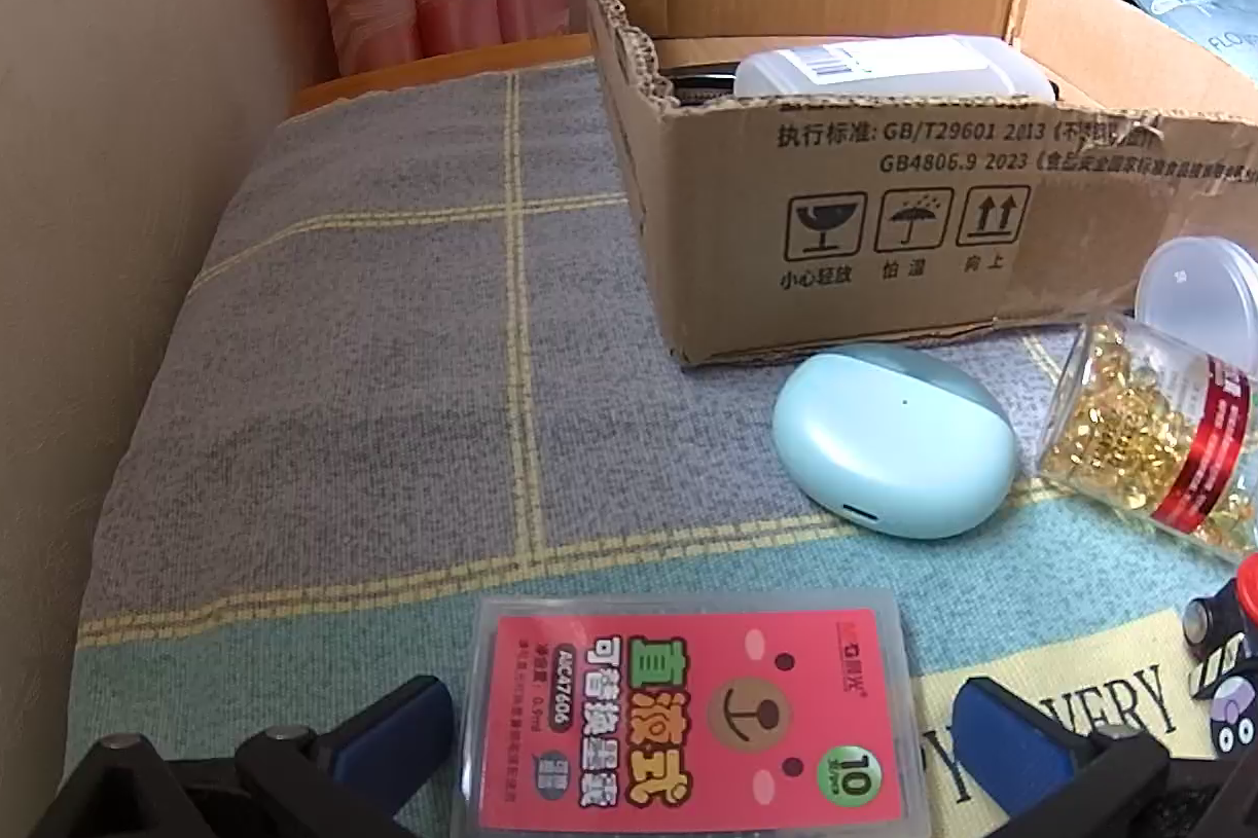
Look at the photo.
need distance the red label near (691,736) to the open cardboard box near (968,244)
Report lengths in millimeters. 142 millimeters
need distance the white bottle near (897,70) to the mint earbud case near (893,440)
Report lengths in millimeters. 96 millimeters
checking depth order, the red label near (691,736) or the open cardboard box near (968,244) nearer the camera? the red label
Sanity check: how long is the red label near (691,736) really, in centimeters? 7.6 centimeters
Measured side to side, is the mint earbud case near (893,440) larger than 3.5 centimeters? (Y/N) Y
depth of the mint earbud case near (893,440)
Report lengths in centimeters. 16.5 centimeters
